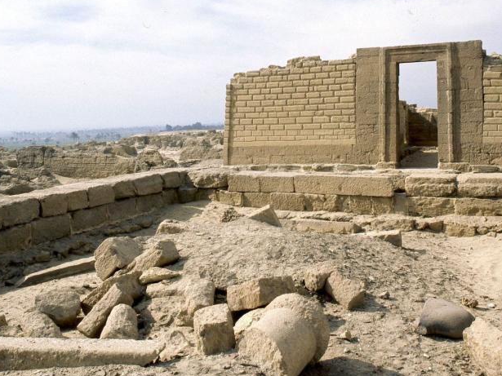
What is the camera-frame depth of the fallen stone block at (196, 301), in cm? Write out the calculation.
Edges: (180, 316), (214, 284)
Physical size parallel to the image plane ≈ 37.0 cm
Apparent size = sqrt((214 - 180)^2 + (316 - 284)^2) = 47 px
Focal length ≈ 550 px
Distance = focal length * physical size / apparent size = 550 * 37.0 / 47 = 433.0 cm
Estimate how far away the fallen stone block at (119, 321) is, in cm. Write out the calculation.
Edges: (99, 335), (138, 335)
Physical size parallel to the image plane ≈ 30.2 cm
Apparent size = 138 - 99 = 39 px
Distance = focal length * physical size / apparent size = 550 * 30.2 / 39 = 425.9 cm
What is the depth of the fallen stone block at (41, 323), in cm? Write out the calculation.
Edges: (20, 327), (59, 327)
Physical size parallel to the image plane ≈ 30.5 cm
Apparent size = 59 - 20 = 39 px
Distance = focal length * physical size / apparent size = 550 * 30.5 / 39 = 430.1 cm
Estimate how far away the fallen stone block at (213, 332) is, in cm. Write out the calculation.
Edges: (214, 304), (214, 354)
Physical size parallel to the image plane ≈ 34.0 cm
Apparent size = 354 - 304 = 50 px
Distance = focal length * physical size / apparent size = 550 * 34.0 / 50 = 374.0 cm
